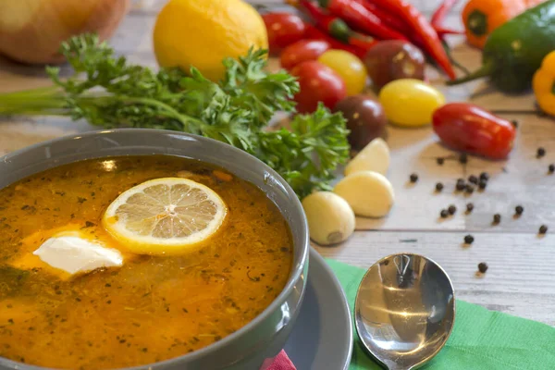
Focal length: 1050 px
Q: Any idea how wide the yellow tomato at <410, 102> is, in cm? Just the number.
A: 3
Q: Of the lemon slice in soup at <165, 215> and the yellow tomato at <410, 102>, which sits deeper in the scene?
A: yellow tomato
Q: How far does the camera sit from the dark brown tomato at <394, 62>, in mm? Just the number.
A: 605
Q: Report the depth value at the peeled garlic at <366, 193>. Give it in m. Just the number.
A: 0.50
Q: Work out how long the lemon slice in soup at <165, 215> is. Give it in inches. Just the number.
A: 2
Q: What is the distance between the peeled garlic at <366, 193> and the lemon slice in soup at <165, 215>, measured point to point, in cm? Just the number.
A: 13
